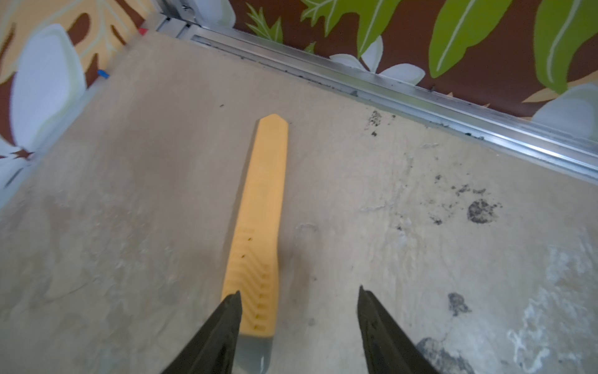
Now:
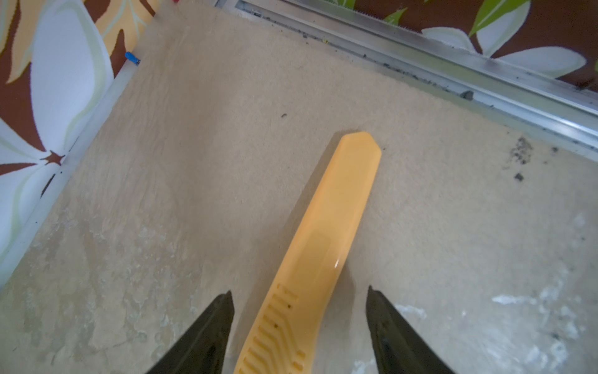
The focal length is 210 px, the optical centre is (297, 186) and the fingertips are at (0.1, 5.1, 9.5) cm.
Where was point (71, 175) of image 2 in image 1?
[40, 162]
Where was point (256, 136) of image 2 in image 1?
[201, 121]
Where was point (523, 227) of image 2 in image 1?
[377, 163]
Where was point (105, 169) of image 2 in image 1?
[74, 152]
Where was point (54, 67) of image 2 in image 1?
[35, 78]
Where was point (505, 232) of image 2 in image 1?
[366, 167]
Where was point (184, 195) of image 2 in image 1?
[142, 166]
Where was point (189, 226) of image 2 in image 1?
[144, 188]
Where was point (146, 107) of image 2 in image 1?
[113, 106]
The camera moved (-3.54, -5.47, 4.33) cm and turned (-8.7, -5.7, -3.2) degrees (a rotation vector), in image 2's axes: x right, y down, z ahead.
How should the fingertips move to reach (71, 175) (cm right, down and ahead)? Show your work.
Match in image 1: (40, 162)
Lens distortion: small
Corrected for the turn = (40, 162) rotated by (8.7, 5.7, 3.2) degrees = (82, 120)
Parallax in y = 120 - 175 = -55 px
Pixels from centre = 120 - 186 = -66 px
Depth = (focal length * move down - pixels from centre * move ahead) / parallax = (210 * (-5.47) - (-66) * 4.33) / (-55) = (-1148.7 - (-285.78)) / (-55) = -862.92 / (-55) = 15.7 cm
Right of the camera = (x - centre x) * depth / focal length = (71 - 297) * 15.7 / 210 = -16.9 cm
Down from the camera = (y - centre y) * depth / focal length = (175 - 186) * 15.7 / 210 = -0.8 cm
Offset = (right, down, depth) - fingertips = (-16.9, -0.8, 15.7) - (0.1, 5.1, 9.5) = (-17.0, -5.9, 6.2) cm
Between the fingers? no
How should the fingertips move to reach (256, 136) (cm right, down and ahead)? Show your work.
Match in image 1: (201, 121)
Lens distortion: small
Corrected for the turn = (201, 121) rotated by (8.7, 5.7, 3.2) degrees = (225, 83)
Parallax in y = 83 - 136 = -53 px
Pixels from centre = 83 - 186 = -103 px
Depth = (focal length * move down - pixels from centre * move ahead) / parallax = (210 * (-5.47) - (-103) * 4.33) / (-53) = (-1148.7 - (-445.99)) / (-53) = -702.71 / (-53) = 13.3 cm
Right of the camera ≈ -2.6 cm
Down from the camera ≈ -2.9 cm
Offset = (right, down, depth) - fingertips = (-2.6, -2.9, 13.3) - (0.1, 5.1, 9.5) = (-2.7, -8.0, 3.8) cm
Between the fingers? no
